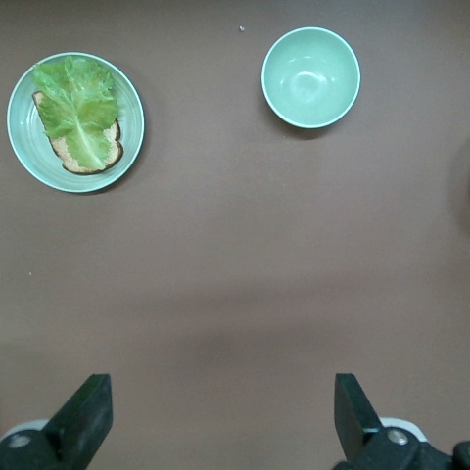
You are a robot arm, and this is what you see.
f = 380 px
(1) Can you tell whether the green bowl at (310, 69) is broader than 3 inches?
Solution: yes
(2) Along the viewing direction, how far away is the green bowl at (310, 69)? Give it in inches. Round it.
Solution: Roughly 22 inches from the viewpoint.
